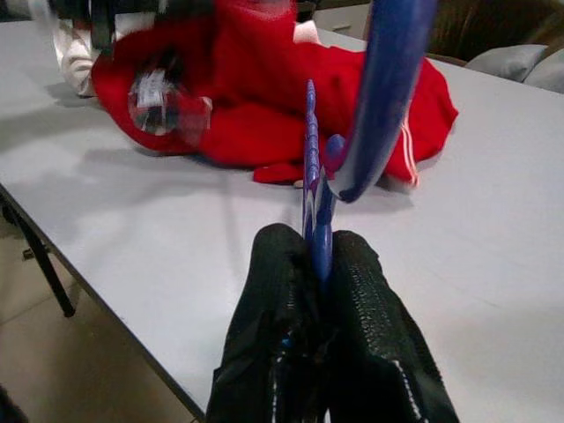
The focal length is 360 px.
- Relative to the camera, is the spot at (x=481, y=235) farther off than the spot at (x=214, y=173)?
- no
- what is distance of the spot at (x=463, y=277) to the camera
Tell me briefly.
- Roughly 225 mm.
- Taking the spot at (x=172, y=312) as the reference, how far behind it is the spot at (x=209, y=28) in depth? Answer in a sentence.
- I'd say 60 mm.
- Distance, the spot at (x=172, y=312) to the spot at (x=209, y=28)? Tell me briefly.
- approx 198 mm
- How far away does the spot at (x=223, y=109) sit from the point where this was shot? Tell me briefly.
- Estimated at 297 mm.
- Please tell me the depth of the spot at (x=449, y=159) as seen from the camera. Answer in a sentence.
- That's 336 mm.
